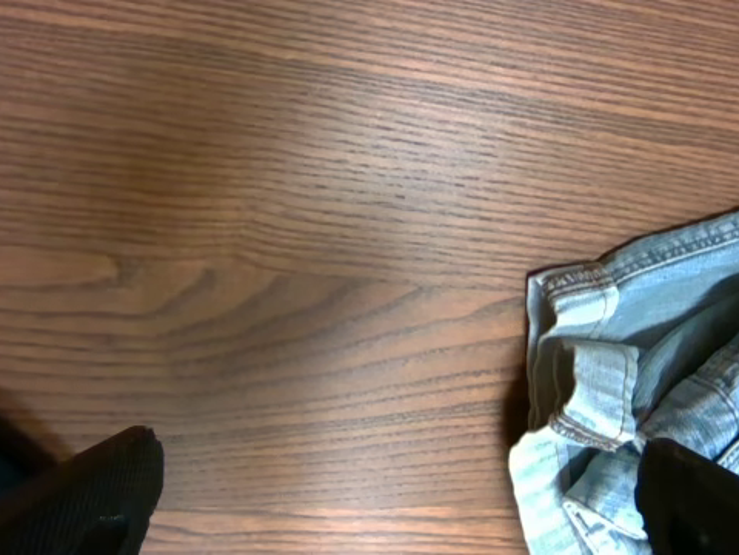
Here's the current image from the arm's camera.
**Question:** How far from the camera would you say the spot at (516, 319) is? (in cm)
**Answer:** 24.2 centimetres

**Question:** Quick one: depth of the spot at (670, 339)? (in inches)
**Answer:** 9.9 inches

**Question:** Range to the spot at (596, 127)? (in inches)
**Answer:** 8.8 inches

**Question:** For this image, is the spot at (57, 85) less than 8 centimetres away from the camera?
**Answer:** no

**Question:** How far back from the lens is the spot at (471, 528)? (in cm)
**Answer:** 26.8 centimetres

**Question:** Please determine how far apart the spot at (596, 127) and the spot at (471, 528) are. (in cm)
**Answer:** 21.6 centimetres

